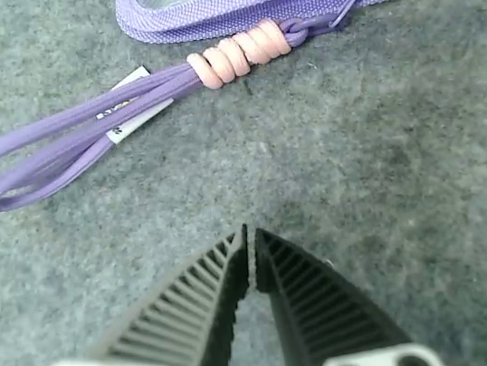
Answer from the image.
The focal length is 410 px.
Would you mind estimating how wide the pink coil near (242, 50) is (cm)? Probably around 1.5 cm.
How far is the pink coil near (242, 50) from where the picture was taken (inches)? Looks like 6.4 in.
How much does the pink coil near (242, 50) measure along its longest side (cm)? Looks like 3.8 cm.
